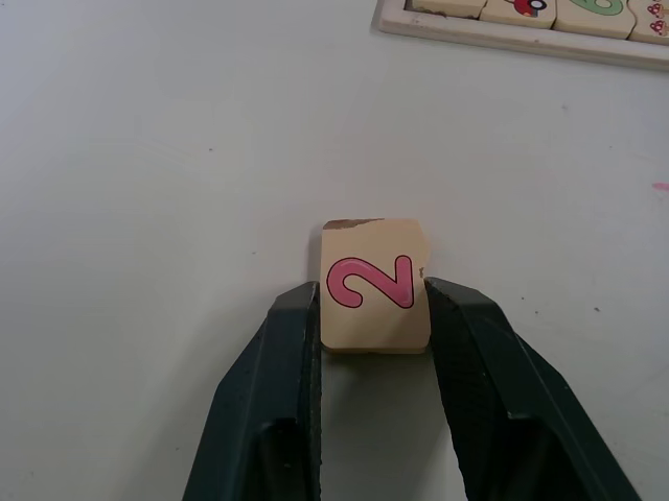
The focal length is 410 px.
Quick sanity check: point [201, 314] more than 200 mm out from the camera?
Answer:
No.
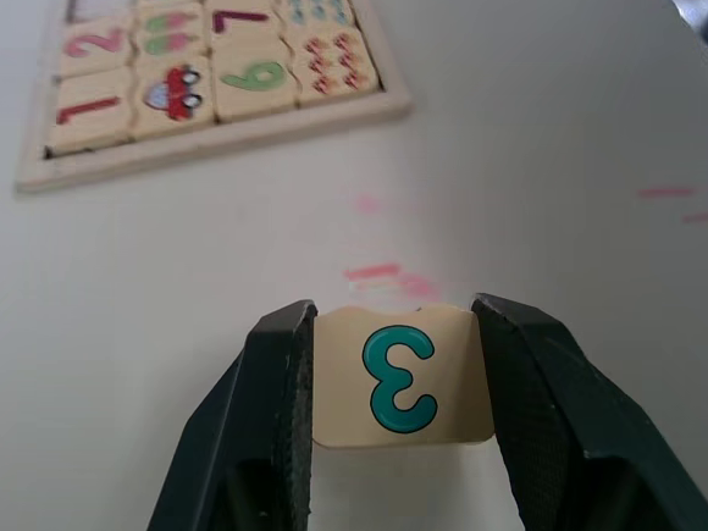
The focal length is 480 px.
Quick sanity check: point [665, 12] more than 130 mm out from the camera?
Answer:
Yes.
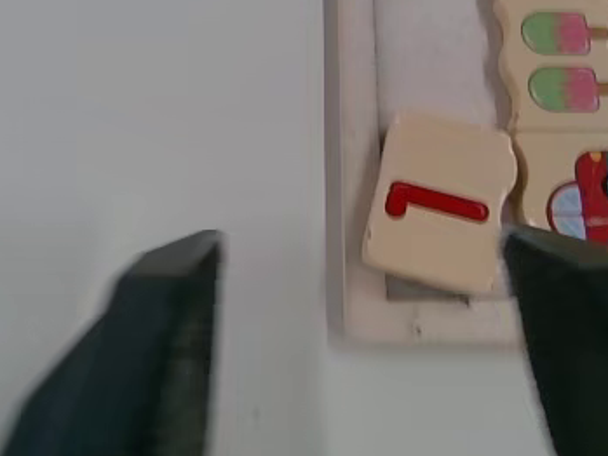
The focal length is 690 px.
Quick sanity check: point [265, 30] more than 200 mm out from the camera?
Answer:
No.
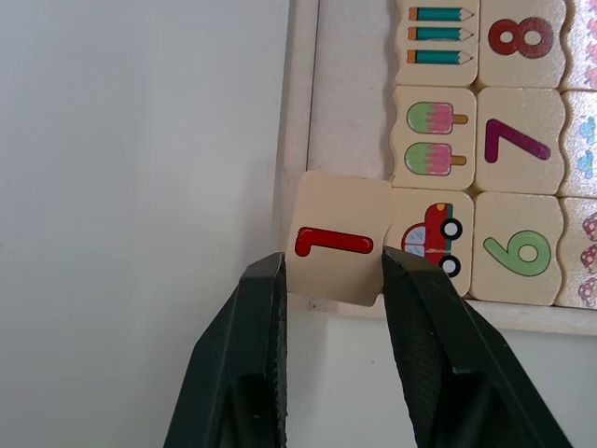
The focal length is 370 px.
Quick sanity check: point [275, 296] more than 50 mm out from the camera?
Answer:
Yes.
